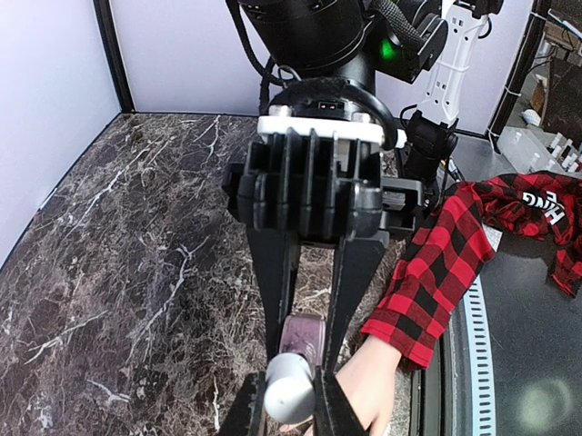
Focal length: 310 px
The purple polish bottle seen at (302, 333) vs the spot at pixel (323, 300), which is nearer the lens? Pretty sure it's the purple polish bottle seen at (302, 333).
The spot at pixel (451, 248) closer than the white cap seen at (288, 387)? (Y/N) N
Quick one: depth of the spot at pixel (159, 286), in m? Roughly 0.420 m.
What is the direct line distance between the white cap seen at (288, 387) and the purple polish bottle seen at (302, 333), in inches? I'd say 2.3 in.
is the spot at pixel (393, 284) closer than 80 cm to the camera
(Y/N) Y
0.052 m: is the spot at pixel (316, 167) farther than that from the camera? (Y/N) Y
